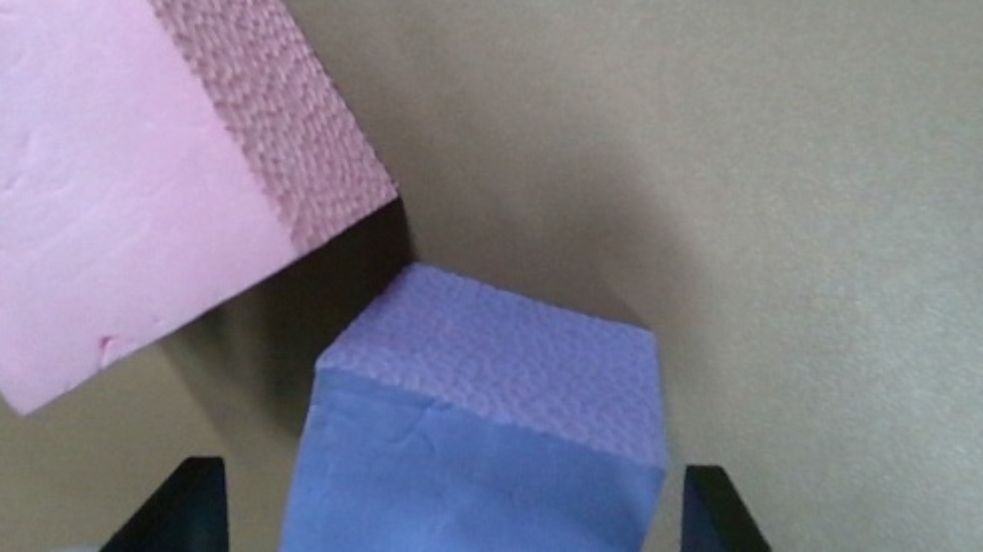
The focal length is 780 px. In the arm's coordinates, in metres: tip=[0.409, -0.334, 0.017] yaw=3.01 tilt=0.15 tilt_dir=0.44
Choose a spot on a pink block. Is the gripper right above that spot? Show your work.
Pink block: pixel (127, 141)
Going straight down, the gripper lands at: (457, 505)
Error right in the image ≈ -0.044 m
Error up in the image ≈ 0.080 m
Image right, in the arm's axes = (cos(yaw), sin(yaw)) = (cos(3.01), sin(3.01)) = (-0.991, 0.131)
Image up, in the arm's axes = (-sin(yaw), cos(yaw)) = (-0.131, -0.991)
Move = error right × image right + error up × image up = -0.044 × (-0.991, 0.131) + 0.080 × (-0.131, -0.991) = (0.033, -0.085) m
Target = tip + move = (0.409, -0.334) + (0.033, -0.085) = (0.442, -0.419) m
Length of the move = √(0.033² + (-0.085)²) = 0.091 m
Lined up (within 0.02 m)? 0.091 ≥ 0.02, so no
